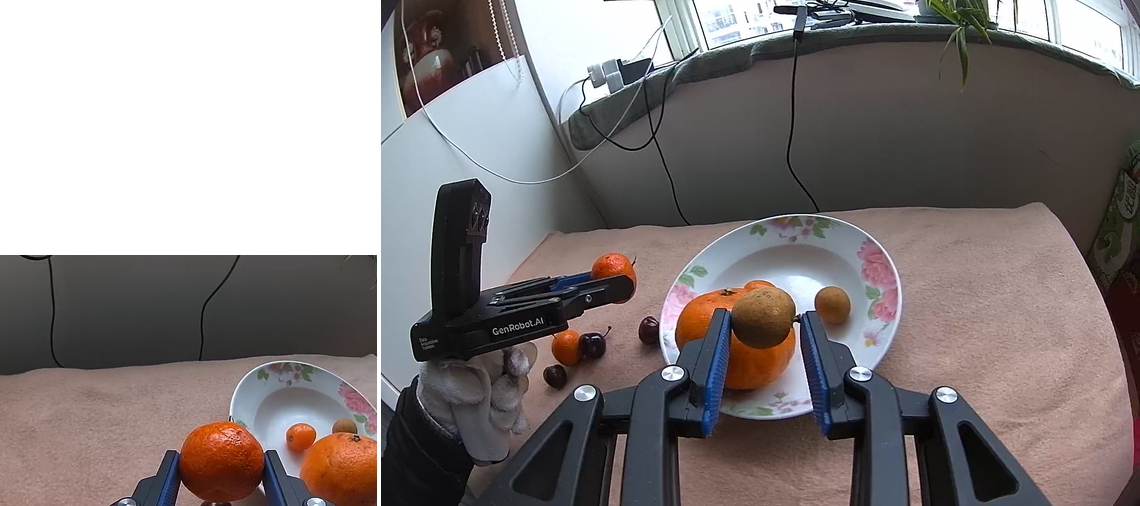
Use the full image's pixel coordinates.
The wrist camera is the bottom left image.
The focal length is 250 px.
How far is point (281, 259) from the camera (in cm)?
36.4
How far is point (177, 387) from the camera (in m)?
0.235
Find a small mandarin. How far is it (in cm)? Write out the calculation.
Location: (301, 436)
Opposite edges: (287, 447), (312, 426)
Span in pixels = √((312 - 287)² + (447 - 426)²) = 33 px
Actual span ≈ 2.8 cm
Depth = focal length · actual span / span in pixels = 250 · 2.8 / 33 = 21.2 cm
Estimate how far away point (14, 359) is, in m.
0.291
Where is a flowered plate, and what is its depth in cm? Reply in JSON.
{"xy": [247, 390], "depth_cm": 21.5}
